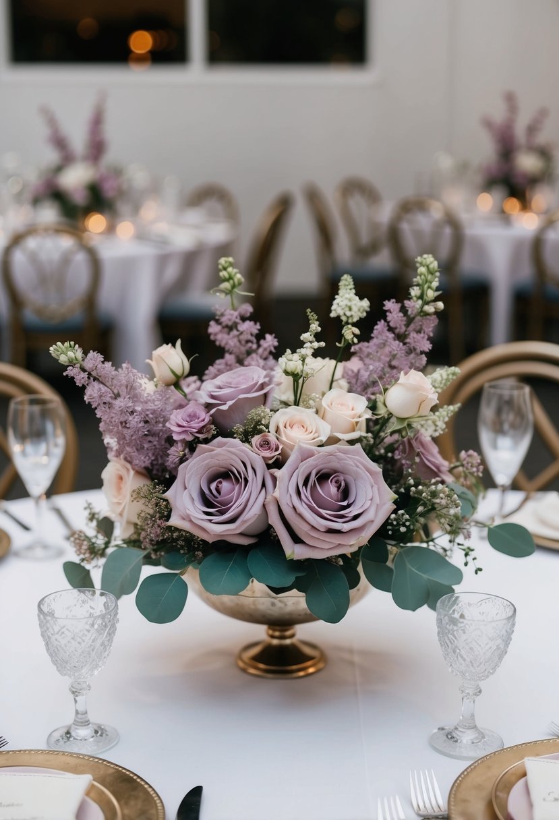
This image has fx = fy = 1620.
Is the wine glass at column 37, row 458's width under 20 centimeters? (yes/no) Yes
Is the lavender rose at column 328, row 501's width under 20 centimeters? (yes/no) Yes
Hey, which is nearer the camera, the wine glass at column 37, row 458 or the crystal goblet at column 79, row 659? The crystal goblet
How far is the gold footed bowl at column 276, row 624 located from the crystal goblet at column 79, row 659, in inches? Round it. About 11 inches
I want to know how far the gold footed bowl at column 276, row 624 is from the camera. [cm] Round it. About 182 centimeters
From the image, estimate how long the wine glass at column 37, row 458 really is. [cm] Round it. About 22 centimeters
